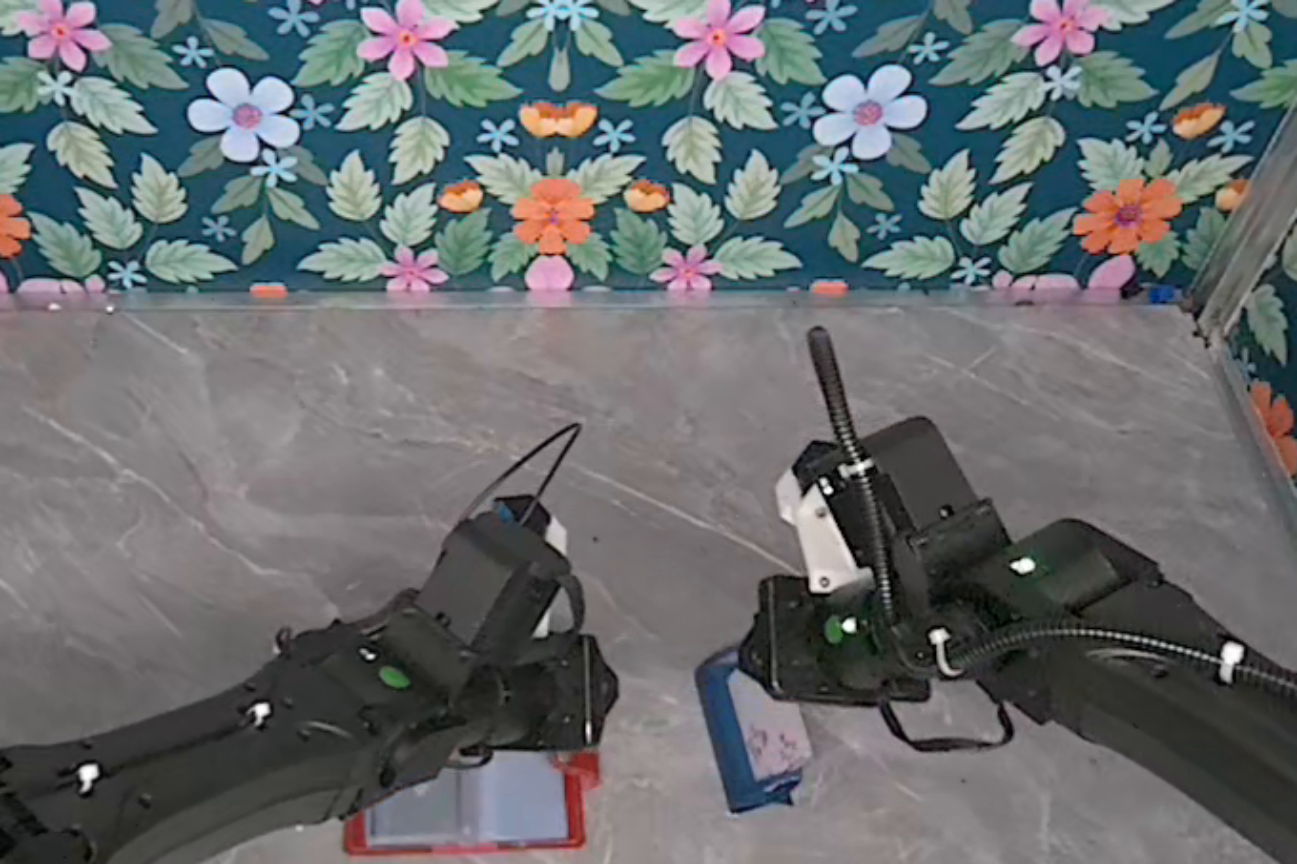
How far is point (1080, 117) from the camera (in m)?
1.124
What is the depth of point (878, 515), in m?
0.681
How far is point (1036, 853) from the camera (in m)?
0.921
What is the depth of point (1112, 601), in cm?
58.8
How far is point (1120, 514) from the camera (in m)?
1.091
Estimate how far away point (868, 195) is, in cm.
119.1
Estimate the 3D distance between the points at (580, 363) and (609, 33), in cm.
28.3
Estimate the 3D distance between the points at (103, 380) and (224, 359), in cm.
10.2
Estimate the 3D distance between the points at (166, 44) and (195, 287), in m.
0.256
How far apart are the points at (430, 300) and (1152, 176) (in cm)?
62.5
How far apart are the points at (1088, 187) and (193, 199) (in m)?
0.758
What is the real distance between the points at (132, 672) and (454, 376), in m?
0.363
